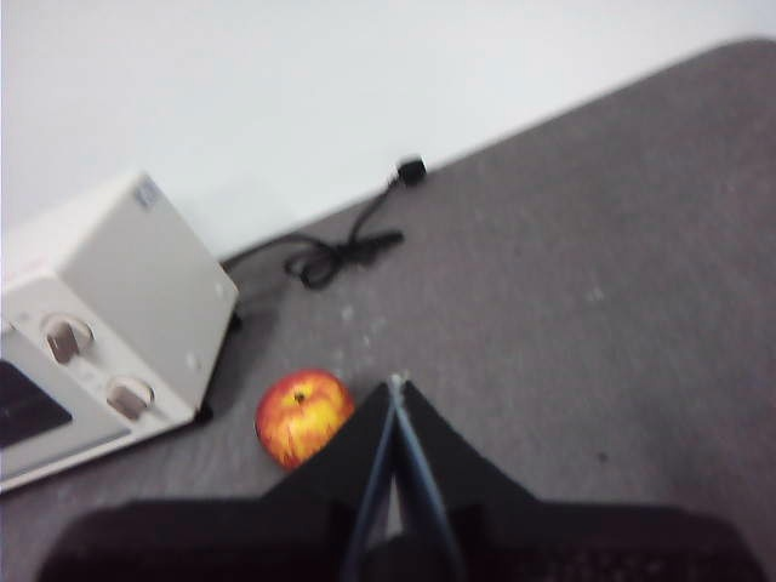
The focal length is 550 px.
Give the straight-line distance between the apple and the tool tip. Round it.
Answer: 0.27 m
